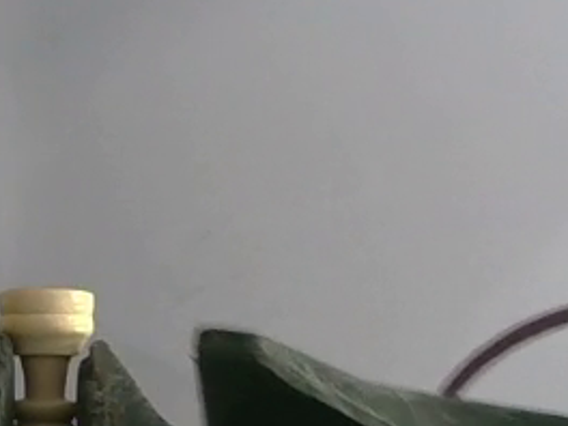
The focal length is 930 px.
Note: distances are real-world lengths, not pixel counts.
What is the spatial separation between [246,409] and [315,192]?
0.634 metres

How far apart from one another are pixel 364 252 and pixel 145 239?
19.2 centimetres

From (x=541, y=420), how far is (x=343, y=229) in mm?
601

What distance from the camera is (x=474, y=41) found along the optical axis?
0.830m

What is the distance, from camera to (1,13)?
83.0 centimetres

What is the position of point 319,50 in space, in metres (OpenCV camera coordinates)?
(0.026, -0.139, 0.832)

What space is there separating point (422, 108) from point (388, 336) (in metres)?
0.197

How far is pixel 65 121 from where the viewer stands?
0.837 m

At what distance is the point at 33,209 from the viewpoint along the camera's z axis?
0.843 metres

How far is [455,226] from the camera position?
0.842 m

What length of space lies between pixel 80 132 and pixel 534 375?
0.442 metres

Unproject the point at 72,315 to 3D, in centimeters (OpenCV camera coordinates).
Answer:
(-3.2, 1.5, 13.7)

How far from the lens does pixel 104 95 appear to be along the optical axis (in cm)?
83.5

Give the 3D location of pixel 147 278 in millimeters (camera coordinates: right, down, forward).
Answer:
(-125, 60, 847)

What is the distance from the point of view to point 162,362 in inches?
33.58

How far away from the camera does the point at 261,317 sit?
0.849 m

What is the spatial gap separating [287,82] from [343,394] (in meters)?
0.651

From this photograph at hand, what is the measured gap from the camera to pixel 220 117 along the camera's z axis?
837 millimetres
